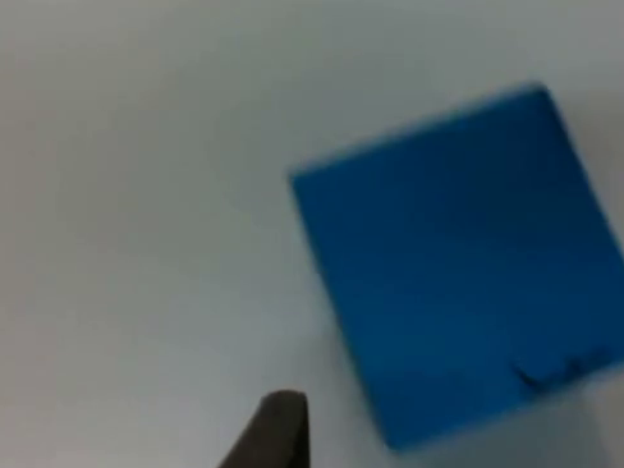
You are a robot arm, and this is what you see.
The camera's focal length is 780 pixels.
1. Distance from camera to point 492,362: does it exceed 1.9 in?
Yes.
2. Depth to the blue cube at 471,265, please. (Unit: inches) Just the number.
5.0
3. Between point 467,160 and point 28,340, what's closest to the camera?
point 467,160
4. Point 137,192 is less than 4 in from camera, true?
No.
